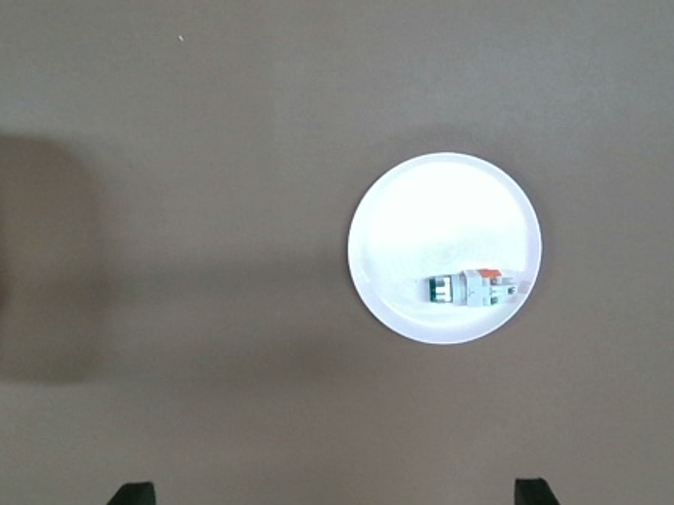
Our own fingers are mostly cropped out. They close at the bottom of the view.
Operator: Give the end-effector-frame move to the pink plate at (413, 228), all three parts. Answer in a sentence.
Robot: Along the gripper's own axes, the pink plate at (413, 228) is offset from the fingertips by 50mm to the right, 51mm up and 434mm forward.
